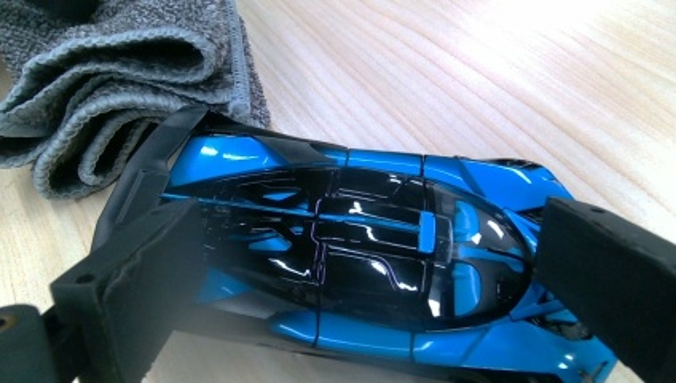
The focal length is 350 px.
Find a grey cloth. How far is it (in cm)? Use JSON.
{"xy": [109, 72], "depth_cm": 11.4}
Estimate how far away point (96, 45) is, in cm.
11.0
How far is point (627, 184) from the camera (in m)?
0.133
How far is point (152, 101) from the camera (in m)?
0.115
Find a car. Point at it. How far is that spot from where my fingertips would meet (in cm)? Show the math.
Where the fingertips would meet: at (364, 211), depth ≈ 11.2 cm
Car: at (372, 243), depth ≈ 8.9 cm
Ahead = object depth - fingertip depth = 8.9 - 11.2 = -2.3 cm
Right of the fingertips ≈ 0.0 cm
Down from the fingertips ≈ 0.7 cm
Straight-line distance = √(ahead² + right² + down²) = √((-2.3)² + 0.0² + 0.7²) = 2.4 cm
